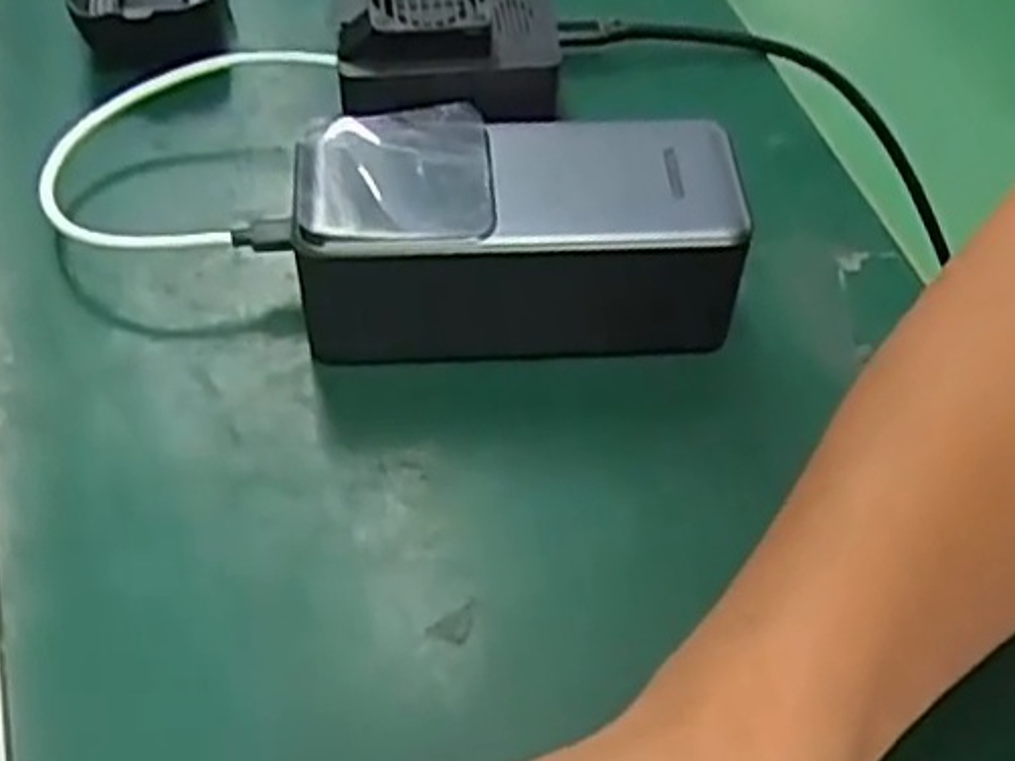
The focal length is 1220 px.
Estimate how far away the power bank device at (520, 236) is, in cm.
36.9
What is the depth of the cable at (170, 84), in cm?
40.1
